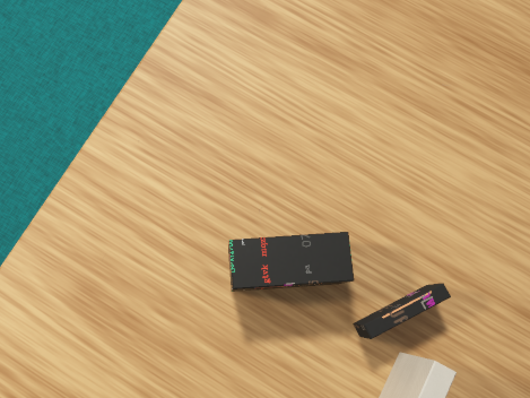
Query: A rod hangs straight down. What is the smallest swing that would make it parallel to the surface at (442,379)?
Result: 90°.
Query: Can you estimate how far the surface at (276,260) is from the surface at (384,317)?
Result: 3.2 in.
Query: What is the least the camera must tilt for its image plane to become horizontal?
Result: 12°.
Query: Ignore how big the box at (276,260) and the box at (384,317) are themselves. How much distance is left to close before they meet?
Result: 1.1 in.
